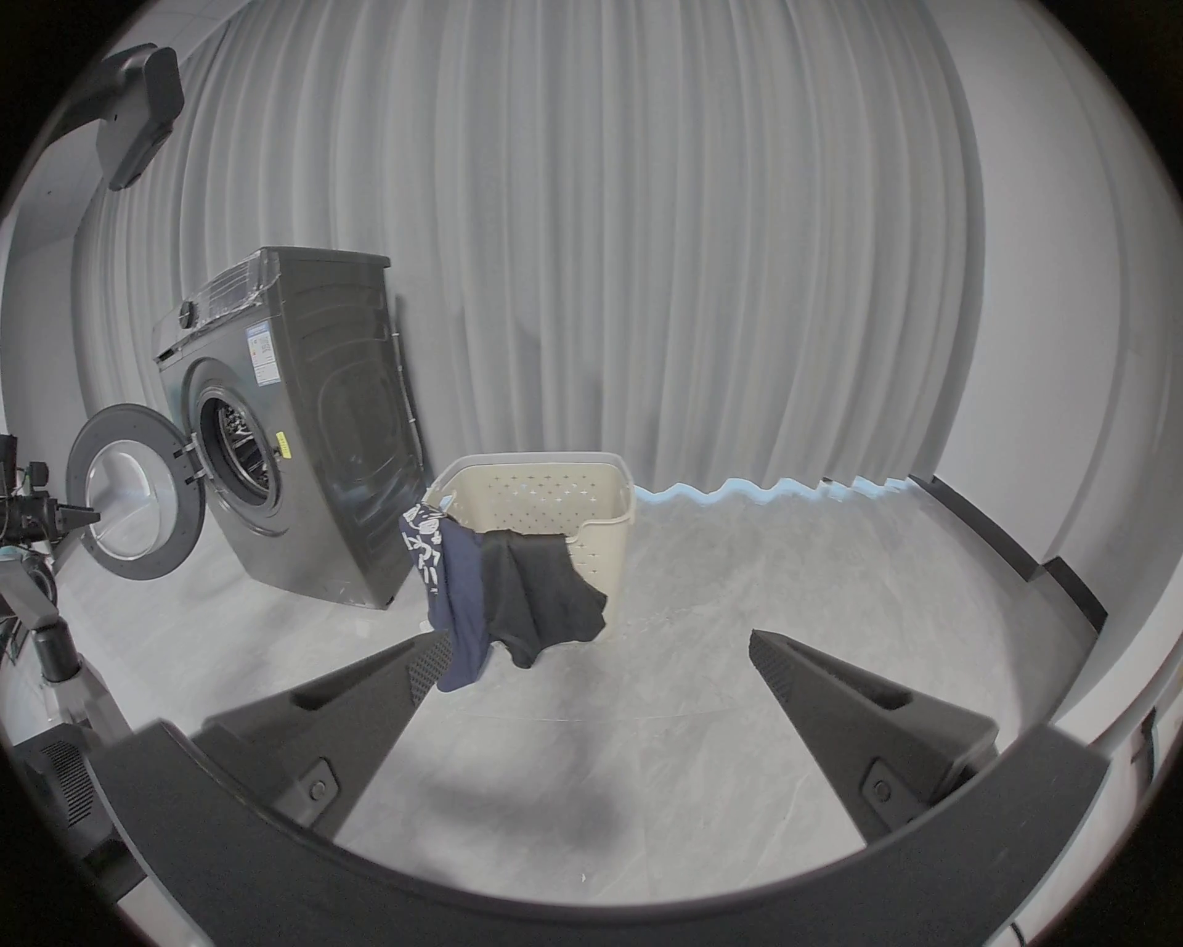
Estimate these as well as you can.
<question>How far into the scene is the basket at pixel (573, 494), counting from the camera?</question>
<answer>74 centimetres</answer>
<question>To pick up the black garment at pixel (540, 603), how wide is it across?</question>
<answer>20 centimetres</answer>
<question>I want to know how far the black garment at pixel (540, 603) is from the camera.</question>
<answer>52 centimetres</answer>
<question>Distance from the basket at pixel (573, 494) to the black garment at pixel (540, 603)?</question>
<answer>28 centimetres</answer>
